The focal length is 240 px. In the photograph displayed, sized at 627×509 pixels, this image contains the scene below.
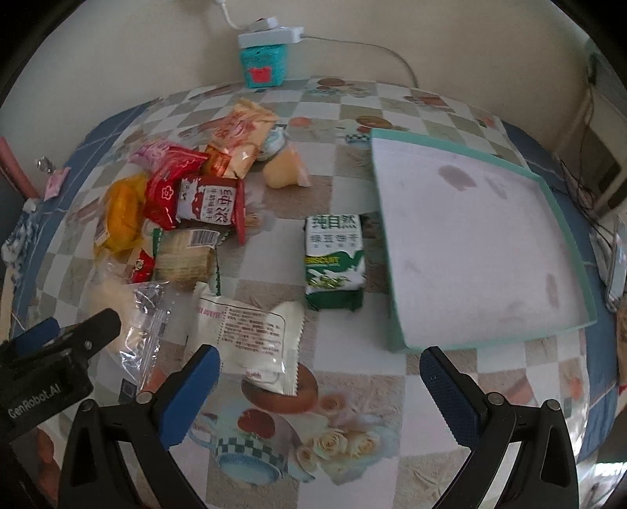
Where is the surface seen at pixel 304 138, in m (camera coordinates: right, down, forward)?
(-0.016, -0.170, 0.262)

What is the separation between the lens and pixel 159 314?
0.496 feet

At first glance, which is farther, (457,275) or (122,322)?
(457,275)

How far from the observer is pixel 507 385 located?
0.14 meters

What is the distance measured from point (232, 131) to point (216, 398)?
225 mm

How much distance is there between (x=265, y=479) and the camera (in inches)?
4.66

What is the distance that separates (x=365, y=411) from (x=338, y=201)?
179 millimetres

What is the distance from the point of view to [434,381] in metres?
0.09

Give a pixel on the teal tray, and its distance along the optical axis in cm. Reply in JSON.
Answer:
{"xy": [396, 313], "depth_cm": 14.2}

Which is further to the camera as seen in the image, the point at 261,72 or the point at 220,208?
the point at 261,72

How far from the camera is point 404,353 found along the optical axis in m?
0.16

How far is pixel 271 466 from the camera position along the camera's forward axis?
0.12 metres

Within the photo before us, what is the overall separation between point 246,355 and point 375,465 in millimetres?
117

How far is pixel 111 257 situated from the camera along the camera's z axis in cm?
19.2

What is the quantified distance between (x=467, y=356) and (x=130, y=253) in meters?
0.33

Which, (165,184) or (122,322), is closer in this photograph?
(122,322)

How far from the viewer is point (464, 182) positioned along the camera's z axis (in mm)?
237

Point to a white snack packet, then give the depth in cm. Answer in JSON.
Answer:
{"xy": [251, 333], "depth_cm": 14.9}

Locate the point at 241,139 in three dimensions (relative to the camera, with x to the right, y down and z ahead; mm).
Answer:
(-70, -125, 186)
